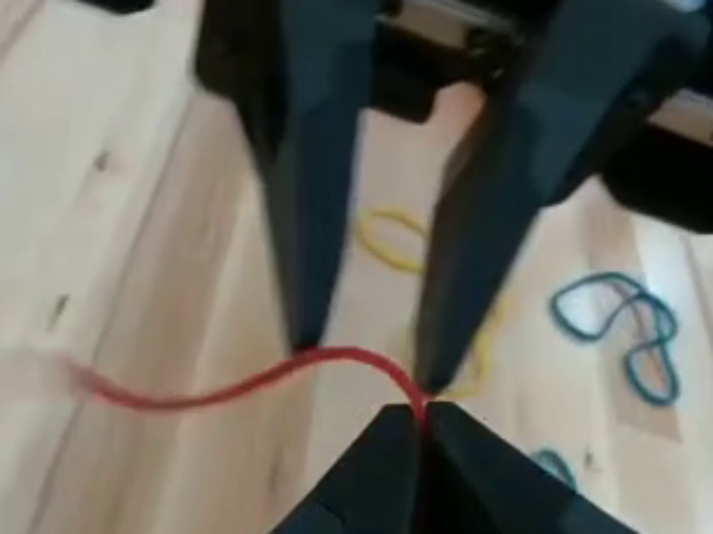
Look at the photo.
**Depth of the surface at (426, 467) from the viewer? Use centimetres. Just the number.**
8.8

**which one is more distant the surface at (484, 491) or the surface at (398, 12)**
surface at (398, 12)

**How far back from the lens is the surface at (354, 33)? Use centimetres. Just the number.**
13.0

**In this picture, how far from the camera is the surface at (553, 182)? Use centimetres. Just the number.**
13.2

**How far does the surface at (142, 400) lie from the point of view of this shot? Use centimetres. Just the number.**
24.7

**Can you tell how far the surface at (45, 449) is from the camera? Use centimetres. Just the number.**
22.3

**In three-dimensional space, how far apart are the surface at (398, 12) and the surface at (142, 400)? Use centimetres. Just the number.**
15.3

